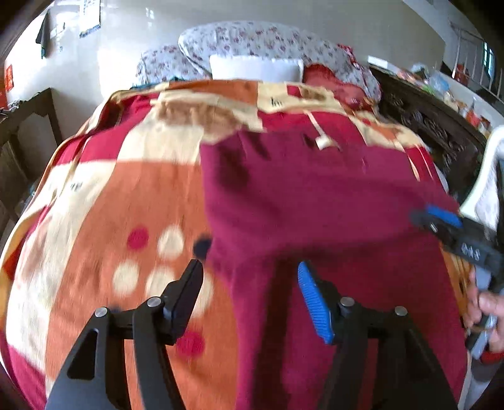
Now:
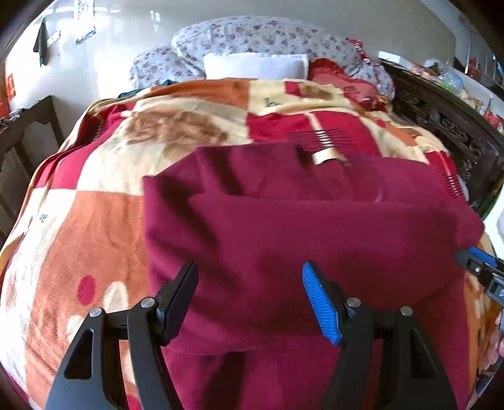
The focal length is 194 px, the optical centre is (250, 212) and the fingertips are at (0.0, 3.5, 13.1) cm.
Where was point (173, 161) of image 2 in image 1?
[217, 138]
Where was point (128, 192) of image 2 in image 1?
[176, 160]
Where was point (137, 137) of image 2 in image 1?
[172, 121]
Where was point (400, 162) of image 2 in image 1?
[382, 150]
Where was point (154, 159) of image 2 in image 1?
[198, 136]
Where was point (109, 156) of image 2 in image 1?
[151, 133]
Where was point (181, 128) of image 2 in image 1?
[210, 116]
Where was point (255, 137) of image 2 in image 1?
[269, 127]
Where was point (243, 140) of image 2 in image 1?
[261, 129]
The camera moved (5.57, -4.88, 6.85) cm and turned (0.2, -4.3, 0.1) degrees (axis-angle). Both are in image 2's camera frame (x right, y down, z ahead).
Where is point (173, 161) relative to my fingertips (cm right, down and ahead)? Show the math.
Match in image 1: (217, 138)
Lens distortion: small
Corrected for the turn = (217, 138) rotated by (-0.2, 4.3, -0.1) degrees = (232, 140)
Shift in x = 232 - 173 = 59 px
Pixels from centre = 232 - 250 = -18 px
Depth = (focal length * move right - pixels from centre * move ahead) / shift = (194 * 5.57 - (-18) * 6.85) / 59 = (1080.58 - (-123.3)) / 59 = 1203.88 / 59 = 20.4 cm
Right of the camera ≈ -8.8 cm
Down from the camera ≈ -5.7 cm
From the fingertips = (right, down, depth) - fingertips = (-8.8, -5.7, 20.4) - (0.0, 3.5, 13.1) = (-8.8, -9.2, 7.3) cm
Between the fingers? no
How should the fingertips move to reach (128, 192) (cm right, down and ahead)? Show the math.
Match in image 1: (176, 160)
Lens distortion: too large to triangulate
Depth by eye ≈ 19.1 cm
Right of the camera ≈ -14.1 cm
Down from the camera ≈ -2.3 cm
From the fingertips = (right, down, depth) - fingertips = (-14.1, -2.3, 19.1) - (0.0, 3.5, 13.1) = (-14.1, -5.8, 6.0) cm
Between the fingers? no
